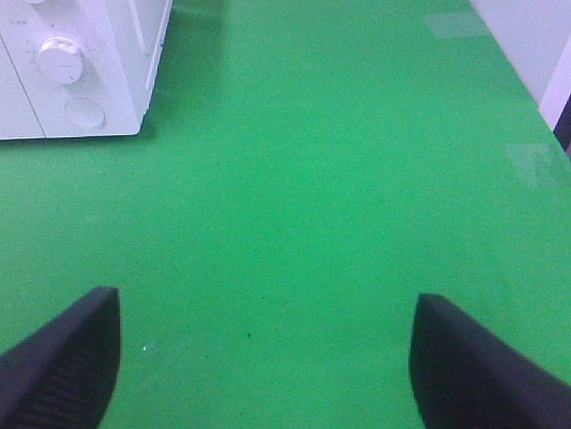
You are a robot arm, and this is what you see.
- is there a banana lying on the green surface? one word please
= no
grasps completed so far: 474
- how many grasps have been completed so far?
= 474 grasps
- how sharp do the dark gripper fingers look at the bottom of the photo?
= they look blurry and out of focus.
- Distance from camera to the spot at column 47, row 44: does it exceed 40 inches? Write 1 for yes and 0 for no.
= 0
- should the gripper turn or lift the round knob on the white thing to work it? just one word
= turn
